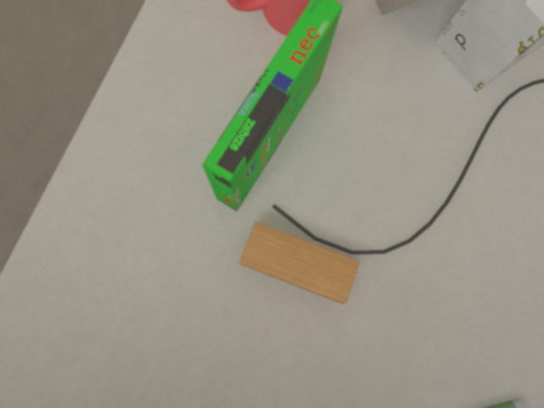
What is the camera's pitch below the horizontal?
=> 79°
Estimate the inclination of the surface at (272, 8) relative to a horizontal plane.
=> 90°
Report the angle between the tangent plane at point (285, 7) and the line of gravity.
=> 0°
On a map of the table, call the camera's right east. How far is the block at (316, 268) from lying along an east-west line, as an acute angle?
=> 21°
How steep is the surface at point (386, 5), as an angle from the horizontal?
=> 90°
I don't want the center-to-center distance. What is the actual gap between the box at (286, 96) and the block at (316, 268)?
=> 19mm
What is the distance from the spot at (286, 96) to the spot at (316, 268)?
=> 137mm
